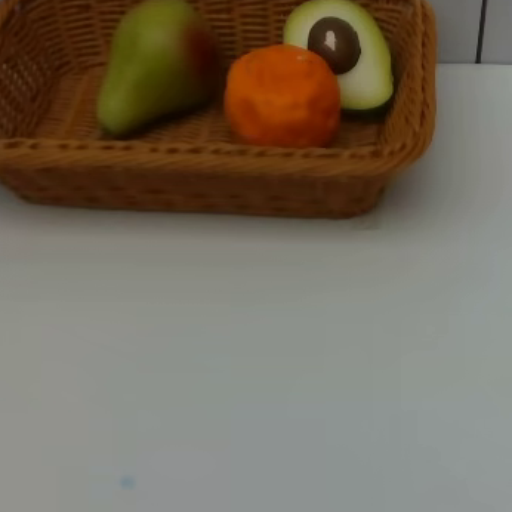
Prompt: Without touching the camera, which way should the pear be moved sideways so that it's centred horizontally in the frame?
Response: right

Prompt: Robot gripper fingers open to 4.5 cm: is the pear narrow enough to fit between them? Return a boolean.
Response: false

